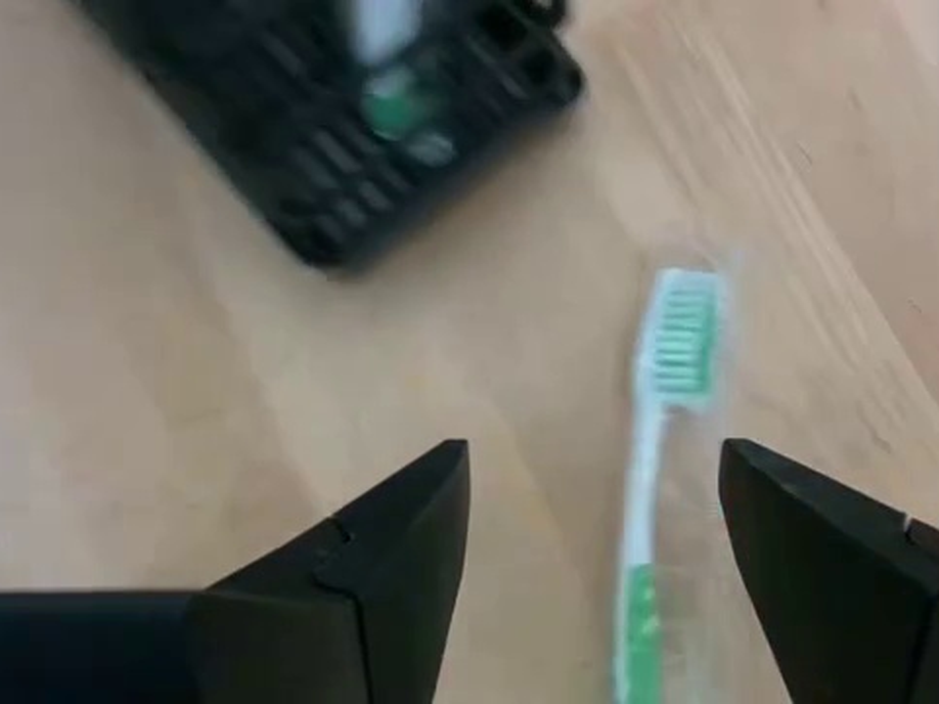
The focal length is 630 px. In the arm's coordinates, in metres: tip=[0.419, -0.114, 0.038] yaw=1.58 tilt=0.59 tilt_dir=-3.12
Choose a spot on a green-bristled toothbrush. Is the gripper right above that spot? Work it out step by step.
Green-bristled toothbrush: pixel (656, 450)
Going straight down, the gripper lands at: (581, 470)
Offset right in the picture ≈ 0.017 m
Offset up in the picture ≈ 0.005 m
Picture right, in the arm's axes = (cos(yaw), sin(yaw)) = (cos(1.58), sin(1.58)) = (-0.009, 1.000)
Picture up, in the arm's axes = (-sin(yaw), cos(yaw)) = (-1.000, -0.009)
Move = offset right × picture right + offset up × picture up = 0.017 × (-0.009, 1.000) + 0.005 × (-1.000, -0.009) = (-0.005, 0.017) m
Target = tip + move = (0.419, -0.114) + (-0.005, 0.017) = (0.414, -0.097) m
Distance to move = √((-0.005)² + 0.017²) = 0.018 m
Lined up (within 0.02 m)? 0.018 < 0.02, so yes
